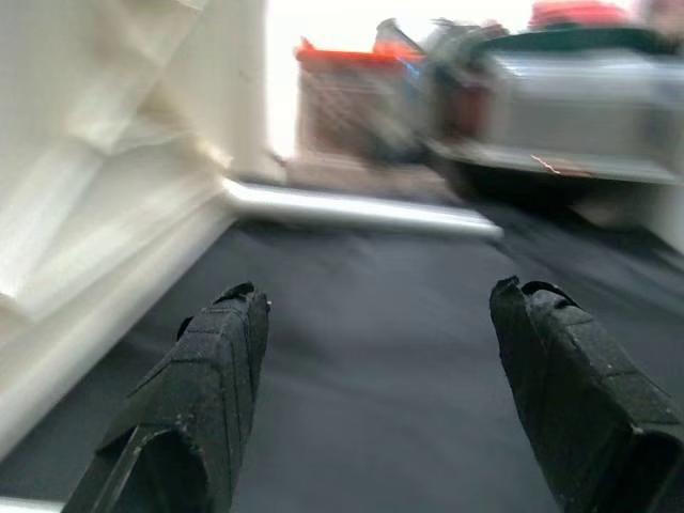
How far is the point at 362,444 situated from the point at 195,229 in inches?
13.11

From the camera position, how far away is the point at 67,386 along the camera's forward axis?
260mm

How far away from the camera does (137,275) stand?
1.312 ft

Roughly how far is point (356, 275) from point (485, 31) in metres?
0.63

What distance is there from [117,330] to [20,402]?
0.08 metres

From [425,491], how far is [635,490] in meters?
0.18

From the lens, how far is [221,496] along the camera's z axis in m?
0.07

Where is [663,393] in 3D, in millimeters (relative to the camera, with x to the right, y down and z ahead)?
(48, 21, 64)

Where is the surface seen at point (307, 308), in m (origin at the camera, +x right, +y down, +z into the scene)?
(-0.030, 0.050, 0.385)

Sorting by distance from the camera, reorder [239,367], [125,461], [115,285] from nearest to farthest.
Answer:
[125,461]
[239,367]
[115,285]

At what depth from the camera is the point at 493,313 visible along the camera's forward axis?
0.10 m

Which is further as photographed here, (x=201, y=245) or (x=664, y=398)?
(x=201, y=245)

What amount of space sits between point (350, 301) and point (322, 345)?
82 millimetres

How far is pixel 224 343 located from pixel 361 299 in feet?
1.11

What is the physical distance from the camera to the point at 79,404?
9.74 inches

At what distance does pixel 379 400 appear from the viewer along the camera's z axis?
0.918 ft

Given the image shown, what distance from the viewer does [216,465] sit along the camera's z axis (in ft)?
0.23

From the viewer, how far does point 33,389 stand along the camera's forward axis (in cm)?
25.5

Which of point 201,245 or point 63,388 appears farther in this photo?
point 201,245

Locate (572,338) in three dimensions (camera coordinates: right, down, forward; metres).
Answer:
(0.040, 0.015, 0.074)

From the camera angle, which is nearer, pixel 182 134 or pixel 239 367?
pixel 239 367

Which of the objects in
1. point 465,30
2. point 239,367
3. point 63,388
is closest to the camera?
point 239,367

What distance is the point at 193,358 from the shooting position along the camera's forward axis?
71 mm
